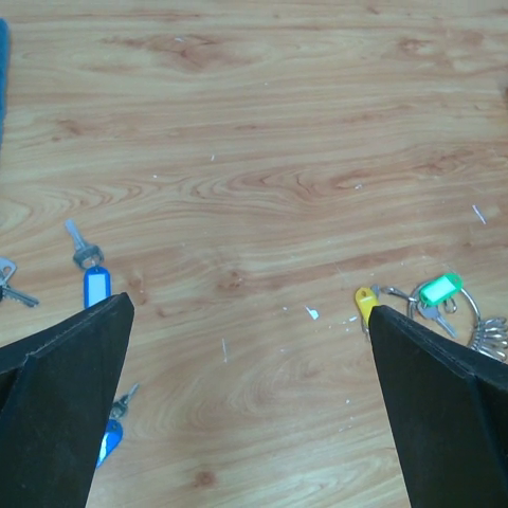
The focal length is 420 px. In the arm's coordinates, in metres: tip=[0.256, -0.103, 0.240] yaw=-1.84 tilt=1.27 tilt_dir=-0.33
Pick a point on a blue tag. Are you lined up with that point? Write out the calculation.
Blue tag: at (96, 277)
Going straight down, the gripper lands at: (195, 377)
Error right in the image ≈ -0.095 m
Error up in the image ≈ 0.080 m
Image right, in the arm's axes = (cos(yaw), sin(yaw)) = (cos(-1.84), sin(-1.84)) = (-0.266, -0.964)
Image up, in the arm's axes = (-sin(yaw), cos(yaw)) = (0.964, -0.266)
Move = error right * image right + error up * image up = -0.095 * (-0.266, -0.964) + 0.080 * (0.964, -0.266) = (0.102, 0.070) m
Goal = tip + move = (0.256, -0.103) + (0.102, 0.070) = (0.358, -0.033) m
Length of the move = sqrt(0.102^2 + 0.070^2) = 0.124 m
Lined up (within 0.02 m)? 0.124 >= 0.02, so no
